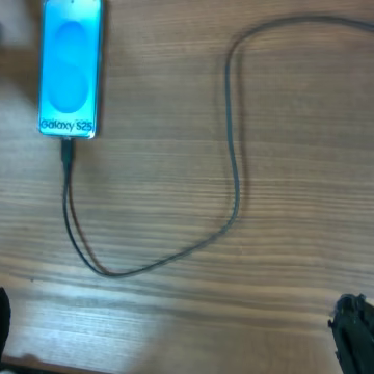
The gap from the gripper tips to the phone at column 70, row 66 is around 0.323m.
